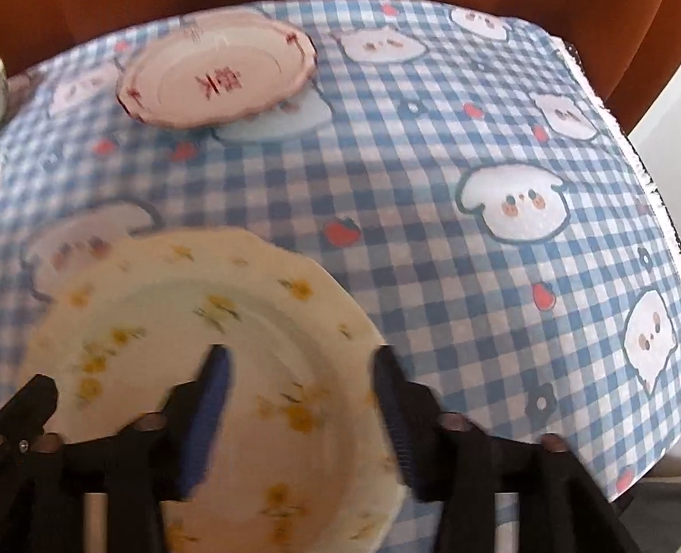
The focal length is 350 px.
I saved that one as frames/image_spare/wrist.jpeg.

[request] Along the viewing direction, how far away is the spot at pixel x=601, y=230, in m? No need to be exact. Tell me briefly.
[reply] 0.27 meters, roughly.
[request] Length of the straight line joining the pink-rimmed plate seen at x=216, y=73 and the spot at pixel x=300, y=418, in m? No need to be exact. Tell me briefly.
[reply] Roughly 0.30 meters in a straight line.
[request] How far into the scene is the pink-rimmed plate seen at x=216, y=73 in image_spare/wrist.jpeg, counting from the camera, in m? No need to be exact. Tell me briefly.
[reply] The camera is 0.28 meters from the pink-rimmed plate seen at x=216, y=73 in image_spare/wrist.jpeg.
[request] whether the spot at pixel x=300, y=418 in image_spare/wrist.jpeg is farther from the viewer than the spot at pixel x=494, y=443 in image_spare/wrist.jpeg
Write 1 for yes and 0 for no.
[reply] 1
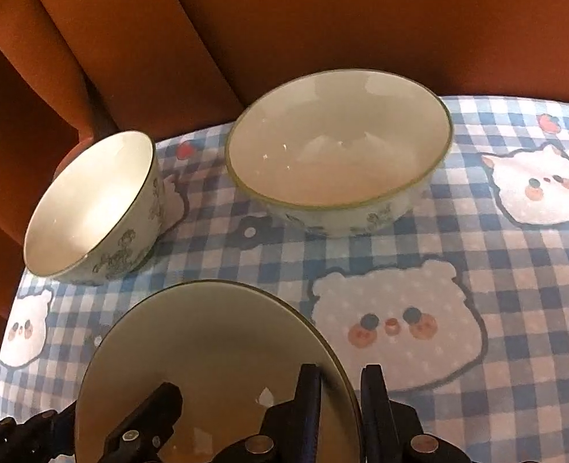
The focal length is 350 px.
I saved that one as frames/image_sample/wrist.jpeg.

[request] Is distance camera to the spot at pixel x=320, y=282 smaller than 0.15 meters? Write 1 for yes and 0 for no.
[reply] 0
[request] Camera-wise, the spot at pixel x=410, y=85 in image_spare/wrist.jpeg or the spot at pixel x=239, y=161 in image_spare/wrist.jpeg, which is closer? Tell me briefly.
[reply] The spot at pixel x=239, y=161 in image_spare/wrist.jpeg is closer to the camera.
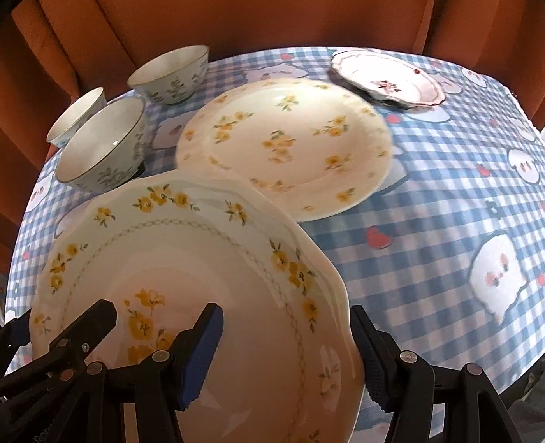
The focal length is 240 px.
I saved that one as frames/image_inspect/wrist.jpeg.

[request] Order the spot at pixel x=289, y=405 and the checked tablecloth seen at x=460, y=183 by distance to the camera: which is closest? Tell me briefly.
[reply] The closer one is the spot at pixel x=289, y=405.
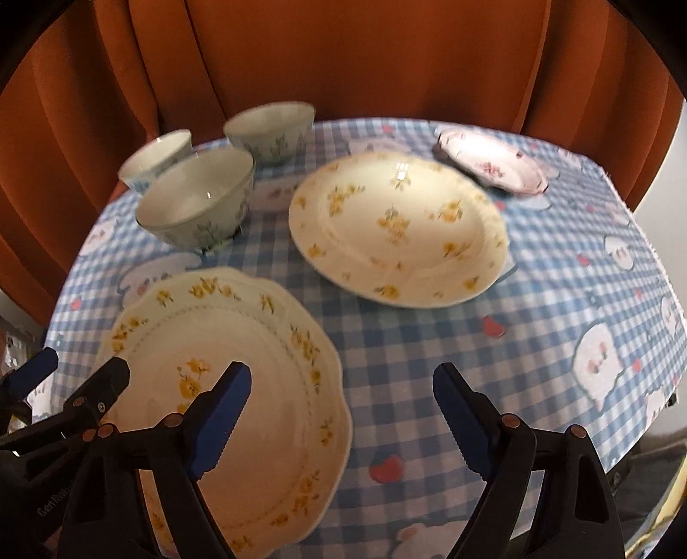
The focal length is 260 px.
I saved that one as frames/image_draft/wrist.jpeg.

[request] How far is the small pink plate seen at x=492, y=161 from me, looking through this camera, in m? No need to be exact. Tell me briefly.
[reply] Maybe 0.34 meters.
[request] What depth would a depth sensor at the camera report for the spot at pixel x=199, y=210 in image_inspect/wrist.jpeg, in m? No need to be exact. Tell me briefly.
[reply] The spot at pixel x=199, y=210 in image_inspect/wrist.jpeg sits about 0.12 meters away.
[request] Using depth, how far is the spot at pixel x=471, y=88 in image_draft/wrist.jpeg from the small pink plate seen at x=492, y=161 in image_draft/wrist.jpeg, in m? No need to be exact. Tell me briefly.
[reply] The distance is about 0.17 meters.
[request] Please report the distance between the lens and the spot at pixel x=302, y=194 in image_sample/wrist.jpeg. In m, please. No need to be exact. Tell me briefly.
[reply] It's about 0.22 meters away.
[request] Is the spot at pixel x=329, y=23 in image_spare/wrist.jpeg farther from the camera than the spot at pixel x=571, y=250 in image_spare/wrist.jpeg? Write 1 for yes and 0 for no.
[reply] 1
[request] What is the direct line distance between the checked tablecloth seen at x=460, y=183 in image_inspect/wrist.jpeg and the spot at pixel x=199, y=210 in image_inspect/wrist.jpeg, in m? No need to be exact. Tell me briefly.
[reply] Estimated: 0.27 meters.
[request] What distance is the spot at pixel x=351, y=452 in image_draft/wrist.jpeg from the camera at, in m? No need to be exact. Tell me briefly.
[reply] It's 0.16 meters away.
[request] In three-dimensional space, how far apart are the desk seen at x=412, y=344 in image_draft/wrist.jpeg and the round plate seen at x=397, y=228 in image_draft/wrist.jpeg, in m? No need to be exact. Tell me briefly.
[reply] roughly 0.12 meters
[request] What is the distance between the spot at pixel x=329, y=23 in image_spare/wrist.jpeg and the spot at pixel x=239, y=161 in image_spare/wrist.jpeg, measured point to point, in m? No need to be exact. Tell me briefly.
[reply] I'd say 0.24 meters.
